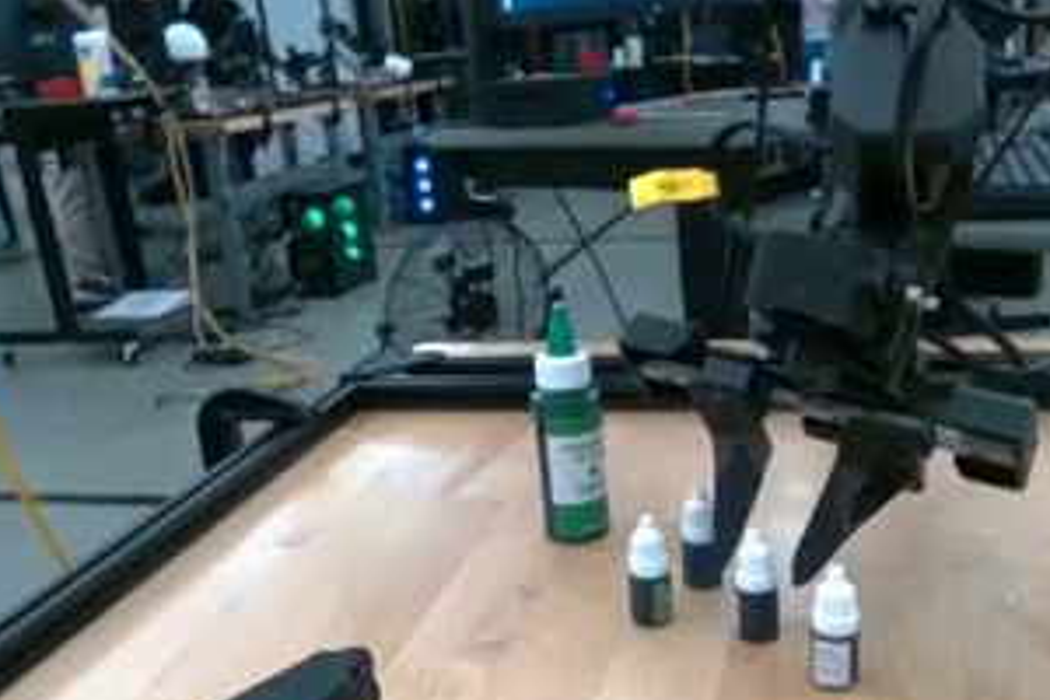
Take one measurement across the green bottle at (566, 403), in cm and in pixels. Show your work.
Physical size ~ 12.0 cm
Edges: (557, 302), (578, 539)
Size in pixels = sqrt((578 - 557)**2 + (539 - 302)**2) = 238 px
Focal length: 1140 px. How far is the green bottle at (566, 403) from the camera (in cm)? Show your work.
Depth = focal length * physical size / size in pixels = 1140 * 12.0 / 238 = 57.5 cm
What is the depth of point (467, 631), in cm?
50.5
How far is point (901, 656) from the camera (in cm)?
46.3
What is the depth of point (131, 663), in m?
0.497
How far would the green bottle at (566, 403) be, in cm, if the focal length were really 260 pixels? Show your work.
Depth = focal length * physical size / size in pixels = 260 * 12.0 / 238 = 13.1 cm
